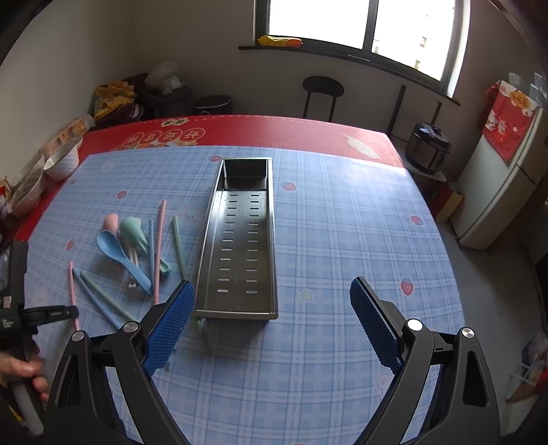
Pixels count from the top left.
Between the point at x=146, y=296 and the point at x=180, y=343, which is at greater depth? The point at x=146, y=296 is further away.
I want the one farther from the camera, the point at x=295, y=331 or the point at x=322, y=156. The point at x=322, y=156 is the more distant one.
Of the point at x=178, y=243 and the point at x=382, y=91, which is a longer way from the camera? The point at x=382, y=91 is further.
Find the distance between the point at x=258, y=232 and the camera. The point at x=258, y=232 sits about 31.9 centimetres away.
